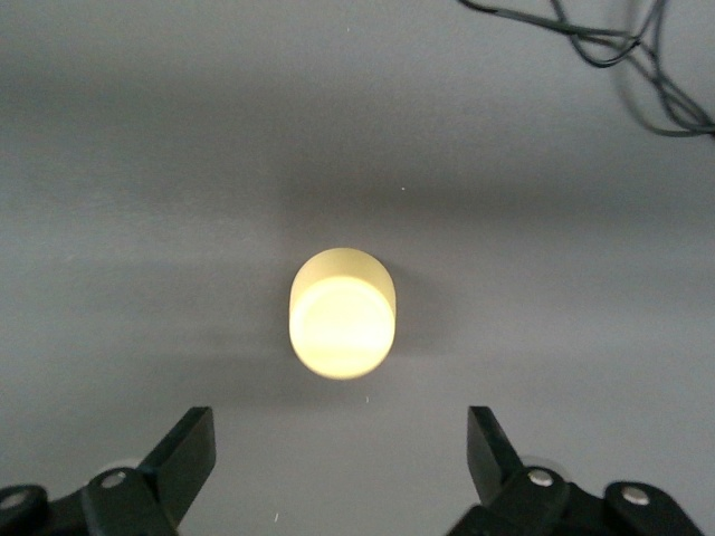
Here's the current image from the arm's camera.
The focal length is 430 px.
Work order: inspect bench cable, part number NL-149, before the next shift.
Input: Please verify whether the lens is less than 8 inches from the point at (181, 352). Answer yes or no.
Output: No.
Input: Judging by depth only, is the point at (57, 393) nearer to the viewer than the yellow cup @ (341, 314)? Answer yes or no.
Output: No.
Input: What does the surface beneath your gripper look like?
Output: A plain, smooth grey surface
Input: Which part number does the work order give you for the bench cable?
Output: NL-149
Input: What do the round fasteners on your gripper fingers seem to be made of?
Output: Metal
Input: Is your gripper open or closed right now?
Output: Open
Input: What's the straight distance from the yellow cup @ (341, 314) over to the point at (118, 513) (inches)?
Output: ~6 inches.
